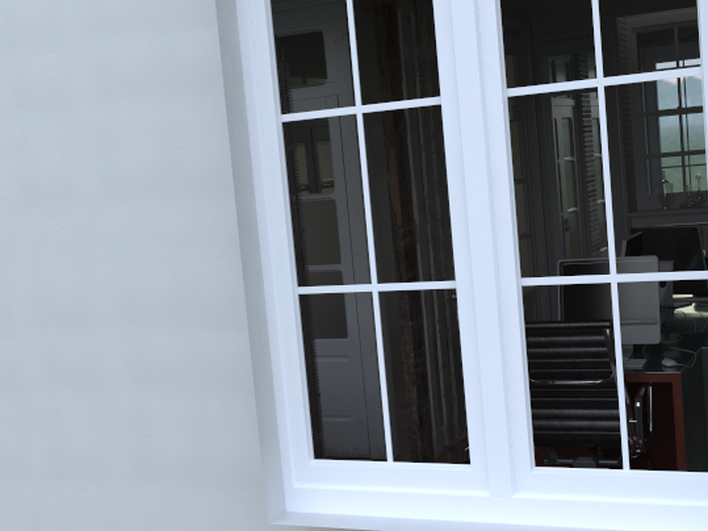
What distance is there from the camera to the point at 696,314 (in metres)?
6.73

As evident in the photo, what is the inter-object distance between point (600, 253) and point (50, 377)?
7.53 meters

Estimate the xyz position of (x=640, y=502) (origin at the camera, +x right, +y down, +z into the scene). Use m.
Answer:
(0.81, 0.67, 3.30)

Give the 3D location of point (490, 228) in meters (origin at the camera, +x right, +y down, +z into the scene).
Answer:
(0.40, -0.11, 3.38)

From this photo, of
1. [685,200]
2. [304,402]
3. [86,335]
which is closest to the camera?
[304,402]

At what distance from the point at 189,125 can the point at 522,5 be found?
5177 millimetres

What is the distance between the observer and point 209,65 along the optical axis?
12.7ft

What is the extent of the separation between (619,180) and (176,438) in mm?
5520

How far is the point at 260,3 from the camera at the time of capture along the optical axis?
11.9 ft

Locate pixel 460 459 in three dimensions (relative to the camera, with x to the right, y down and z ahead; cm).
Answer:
(62, 114, 683)

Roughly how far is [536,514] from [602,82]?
126 cm

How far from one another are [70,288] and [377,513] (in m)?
1.42

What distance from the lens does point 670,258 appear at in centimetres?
712

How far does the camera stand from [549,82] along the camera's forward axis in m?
8.94

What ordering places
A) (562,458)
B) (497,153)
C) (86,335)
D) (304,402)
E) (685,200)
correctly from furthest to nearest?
(685,200), (562,458), (86,335), (304,402), (497,153)

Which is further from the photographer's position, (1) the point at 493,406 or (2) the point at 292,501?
(2) the point at 292,501

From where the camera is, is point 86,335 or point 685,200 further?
point 685,200

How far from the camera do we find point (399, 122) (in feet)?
21.3

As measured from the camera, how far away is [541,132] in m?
8.99

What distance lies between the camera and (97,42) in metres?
4.03

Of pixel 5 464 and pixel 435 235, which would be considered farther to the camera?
pixel 435 235

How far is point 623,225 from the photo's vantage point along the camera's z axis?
883 centimetres

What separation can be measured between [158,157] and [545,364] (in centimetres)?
210
